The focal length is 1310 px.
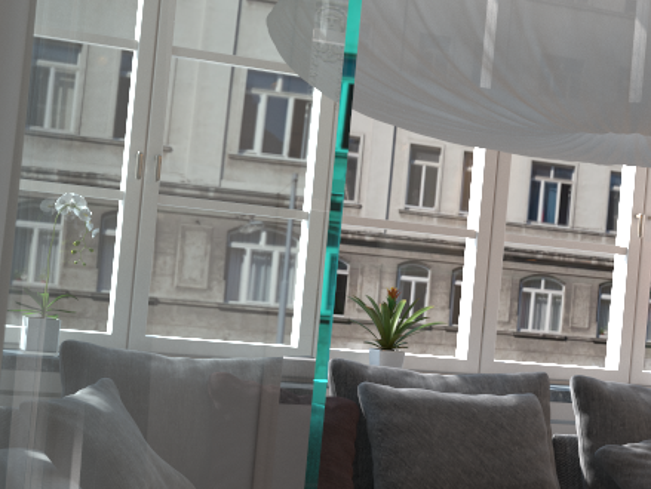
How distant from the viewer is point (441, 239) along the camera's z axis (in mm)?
54537

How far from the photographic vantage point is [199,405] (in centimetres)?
104

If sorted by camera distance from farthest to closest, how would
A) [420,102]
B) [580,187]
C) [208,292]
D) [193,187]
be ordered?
[580,187] → [420,102] → [193,187] → [208,292]

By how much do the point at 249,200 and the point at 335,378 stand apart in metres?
3.34

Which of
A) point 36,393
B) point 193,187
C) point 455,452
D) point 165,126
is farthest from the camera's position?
point 455,452

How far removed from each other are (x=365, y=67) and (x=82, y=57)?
0.70 meters

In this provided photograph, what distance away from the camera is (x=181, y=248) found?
1144mm

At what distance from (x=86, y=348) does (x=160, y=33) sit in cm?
41

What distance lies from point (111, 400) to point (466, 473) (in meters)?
2.87

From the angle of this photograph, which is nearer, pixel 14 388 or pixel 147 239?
pixel 147 239

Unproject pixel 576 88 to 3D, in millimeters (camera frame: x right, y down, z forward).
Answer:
(409, -255, 2134)

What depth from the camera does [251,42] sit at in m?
1.00

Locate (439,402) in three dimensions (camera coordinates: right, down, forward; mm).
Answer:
(367, 508, 4204)

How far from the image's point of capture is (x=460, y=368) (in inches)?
199

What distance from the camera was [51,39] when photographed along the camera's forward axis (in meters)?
2.05

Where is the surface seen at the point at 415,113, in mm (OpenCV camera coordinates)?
(173, -250, 2502)

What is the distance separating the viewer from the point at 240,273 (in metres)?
0.97

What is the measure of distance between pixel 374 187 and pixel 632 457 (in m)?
51.0

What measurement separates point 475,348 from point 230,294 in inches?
164

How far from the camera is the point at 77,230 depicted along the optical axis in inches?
65.1

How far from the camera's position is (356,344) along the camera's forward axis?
5470 centimetres

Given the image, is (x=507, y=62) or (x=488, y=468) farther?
(x=488, y=468)

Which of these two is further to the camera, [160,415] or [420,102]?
[420,102]
